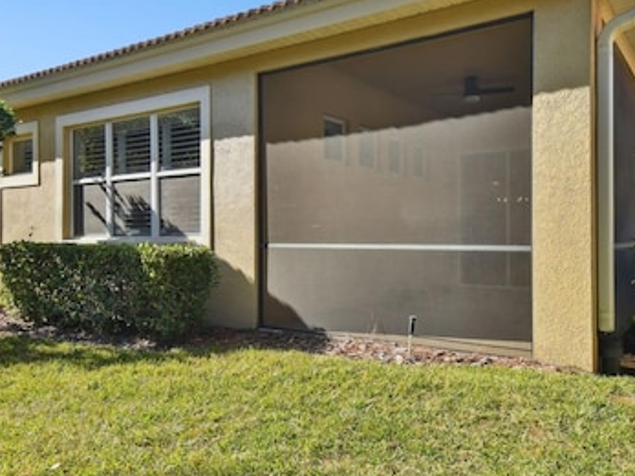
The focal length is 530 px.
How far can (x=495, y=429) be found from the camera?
337 centimetres

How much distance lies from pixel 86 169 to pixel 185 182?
221 centimetres

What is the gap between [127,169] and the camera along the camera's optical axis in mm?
8160

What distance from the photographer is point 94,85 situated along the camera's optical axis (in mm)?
7933

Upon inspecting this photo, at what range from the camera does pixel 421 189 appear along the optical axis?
560 cm

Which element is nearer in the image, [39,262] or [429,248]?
[429,248]

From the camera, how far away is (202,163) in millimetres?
7184

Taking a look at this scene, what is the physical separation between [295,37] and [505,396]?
441 centimetres

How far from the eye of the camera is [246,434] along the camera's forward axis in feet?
11.2

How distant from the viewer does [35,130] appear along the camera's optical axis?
30.2ft

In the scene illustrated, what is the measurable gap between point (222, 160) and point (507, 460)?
5.19 metres

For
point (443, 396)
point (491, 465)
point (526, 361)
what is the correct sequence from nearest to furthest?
point (491, 465) → point (443, 396) → point (526, 361)

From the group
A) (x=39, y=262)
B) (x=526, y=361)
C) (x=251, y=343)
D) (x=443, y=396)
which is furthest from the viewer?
(x=39, y=262)

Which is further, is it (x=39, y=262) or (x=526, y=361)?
(x=39, y=262)

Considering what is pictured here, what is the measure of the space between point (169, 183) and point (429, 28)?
4.16 m

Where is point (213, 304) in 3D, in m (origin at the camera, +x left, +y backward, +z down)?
(1.35, -7.13, 0.88)

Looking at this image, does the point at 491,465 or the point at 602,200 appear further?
the point at 602,200

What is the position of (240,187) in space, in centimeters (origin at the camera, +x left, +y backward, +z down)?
(96, -684, -64)

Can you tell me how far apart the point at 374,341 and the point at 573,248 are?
7.77 feet

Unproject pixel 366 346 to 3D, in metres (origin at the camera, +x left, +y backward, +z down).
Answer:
(-0.55, -5.76, 1.18)

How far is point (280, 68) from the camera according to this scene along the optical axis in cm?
657

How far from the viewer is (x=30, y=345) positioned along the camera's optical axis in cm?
618

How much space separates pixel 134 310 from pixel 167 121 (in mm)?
2863
